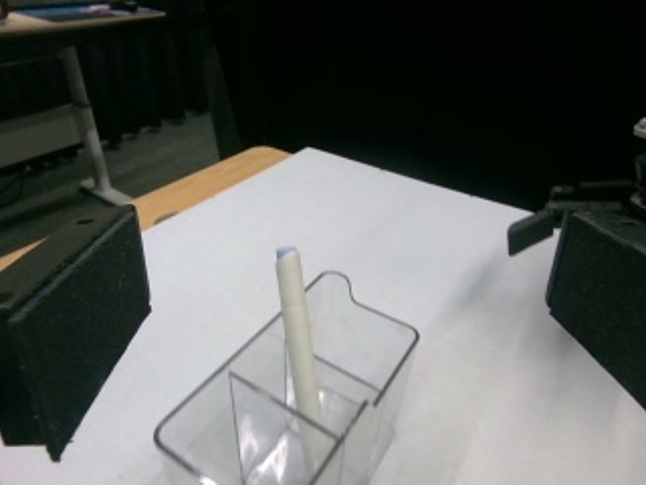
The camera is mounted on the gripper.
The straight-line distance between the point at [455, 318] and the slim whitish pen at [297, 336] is 209 millimetres.
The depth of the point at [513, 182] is 900 millimetres.
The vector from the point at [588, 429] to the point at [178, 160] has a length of 2207 millimetres.
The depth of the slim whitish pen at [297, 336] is 208 millimetres.
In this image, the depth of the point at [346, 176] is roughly 595 millimetres.
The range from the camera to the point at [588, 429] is 288 millimetres.
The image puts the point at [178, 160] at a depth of 2222 millimetres.
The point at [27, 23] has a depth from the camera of 1027 millimetres.
